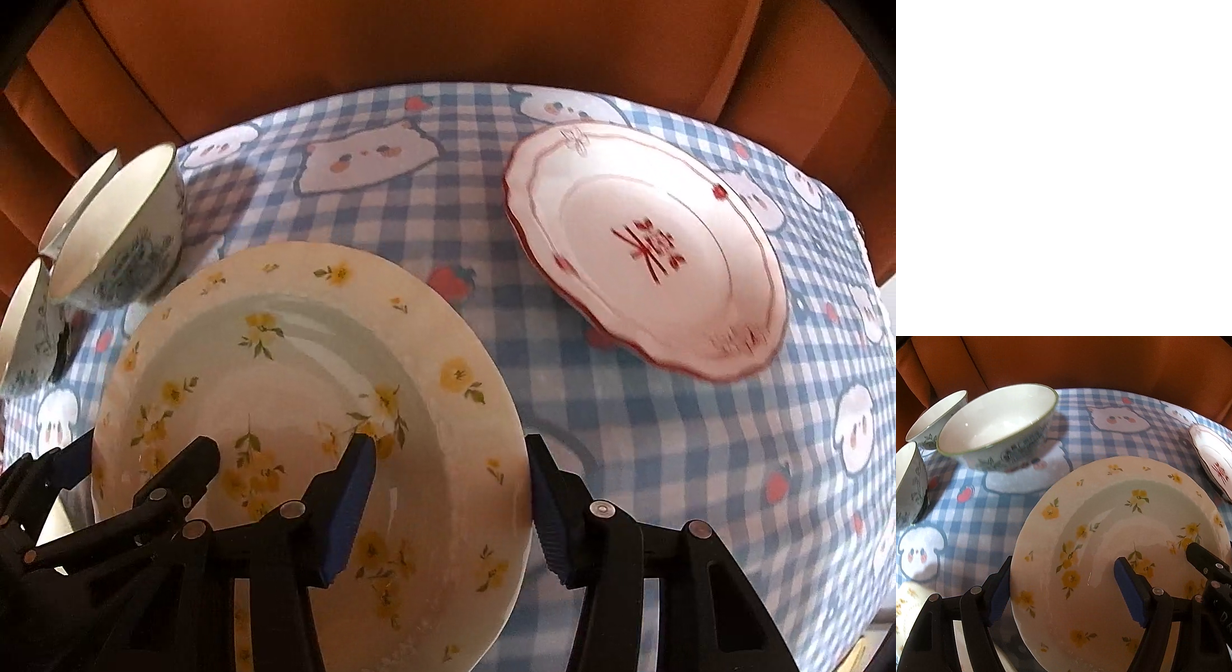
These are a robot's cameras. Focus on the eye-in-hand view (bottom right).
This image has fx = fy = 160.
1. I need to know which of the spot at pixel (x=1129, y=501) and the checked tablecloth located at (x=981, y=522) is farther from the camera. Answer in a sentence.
Comparing the spot at pixel (x=1129, y=501) with the checked tablecloth located at (x=981, y=522), the object at greater depth is the checked tablecloth located at (x=981, y=522).
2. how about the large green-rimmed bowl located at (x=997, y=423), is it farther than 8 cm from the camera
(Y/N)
Y.
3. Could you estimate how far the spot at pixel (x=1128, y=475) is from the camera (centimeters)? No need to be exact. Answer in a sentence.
The spot at pixel (x=1128, y=475) appears at a camera distance of 12 cm.
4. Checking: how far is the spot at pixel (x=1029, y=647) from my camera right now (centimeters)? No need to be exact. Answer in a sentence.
The spot at pixel (x=1029, y=647) sits 7 cm from the camera.
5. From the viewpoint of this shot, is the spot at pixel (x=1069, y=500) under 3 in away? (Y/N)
N.
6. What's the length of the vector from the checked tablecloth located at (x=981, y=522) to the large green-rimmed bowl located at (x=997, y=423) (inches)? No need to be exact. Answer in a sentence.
As the crow flies, the checked tablecloth located at (x=981, y=522) to the large green-rimmed bowl located at (x=997, y=423) is 5 in.
